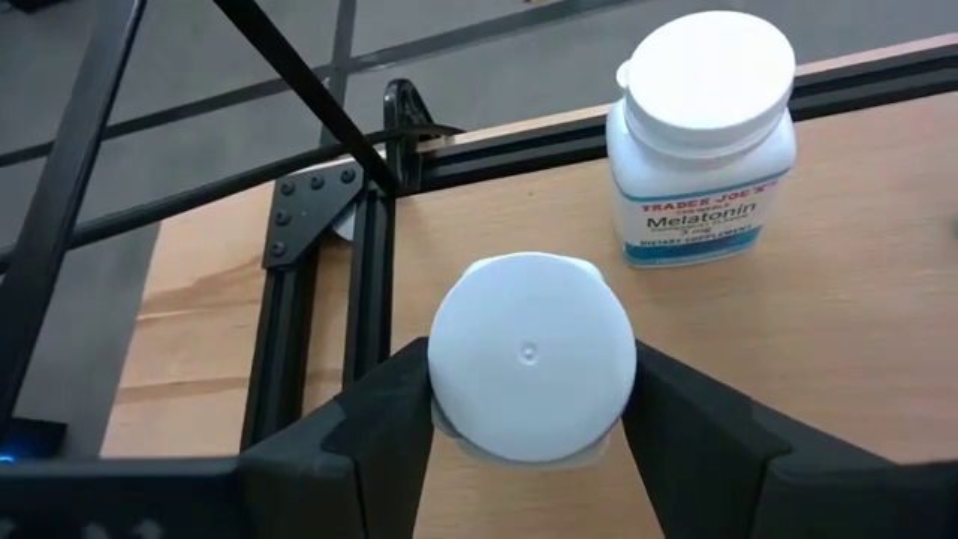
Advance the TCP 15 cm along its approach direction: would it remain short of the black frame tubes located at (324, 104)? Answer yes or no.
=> No
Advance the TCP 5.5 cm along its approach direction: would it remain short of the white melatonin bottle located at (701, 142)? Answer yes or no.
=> No
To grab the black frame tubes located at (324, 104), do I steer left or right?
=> left
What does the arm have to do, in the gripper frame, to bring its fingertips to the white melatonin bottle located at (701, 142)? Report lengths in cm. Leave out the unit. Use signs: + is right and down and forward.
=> (+4.4, -4.5, +2.7)
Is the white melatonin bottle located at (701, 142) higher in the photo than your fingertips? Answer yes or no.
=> Yes
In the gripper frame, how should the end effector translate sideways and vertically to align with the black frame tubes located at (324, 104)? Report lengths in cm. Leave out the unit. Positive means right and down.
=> (-7.0, -5.3)
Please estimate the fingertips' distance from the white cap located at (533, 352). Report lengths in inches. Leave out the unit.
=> 0.8
